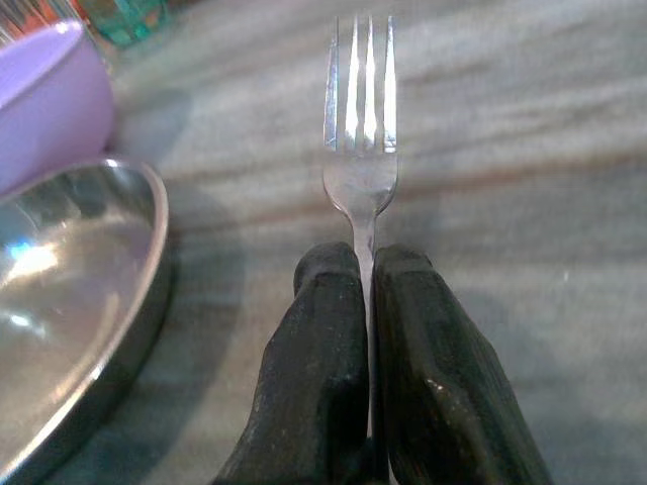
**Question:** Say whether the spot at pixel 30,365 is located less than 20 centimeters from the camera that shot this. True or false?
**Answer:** True

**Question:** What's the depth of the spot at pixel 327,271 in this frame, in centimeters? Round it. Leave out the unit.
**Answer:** 8

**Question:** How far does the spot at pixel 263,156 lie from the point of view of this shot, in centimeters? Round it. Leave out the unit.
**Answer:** 19

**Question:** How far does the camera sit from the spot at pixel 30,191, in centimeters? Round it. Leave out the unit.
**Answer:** 19

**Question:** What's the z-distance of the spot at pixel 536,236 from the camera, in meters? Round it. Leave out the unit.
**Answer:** 0.11

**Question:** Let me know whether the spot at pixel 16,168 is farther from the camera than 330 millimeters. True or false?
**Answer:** False

